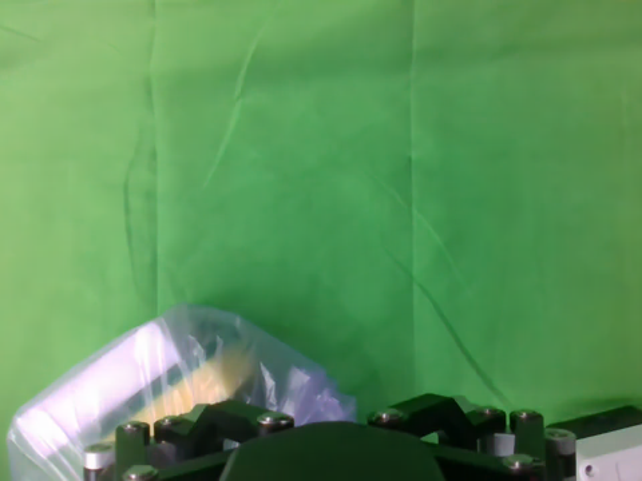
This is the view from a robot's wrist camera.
> Can you tell if the point at (83, 60) is more than 580 mm away from the camera? Yes or no?
no
> I need to know if the point at (162, 104) is closer than 230 mm to the camera. Yes or no?
no
> Tell me the distance between the point at (209, 354) and the point at (579, 369).
258 mm
> Could you tell me how far apart the point at (83, 60) and the point at (162, 104) really are?
62 mm
> Which has the larger depth value, the point at (484, 199) or the point at (209, 354)?
the point at (484, 199)
> For this image, determine the depth of the point at (543, 173).
423 mm
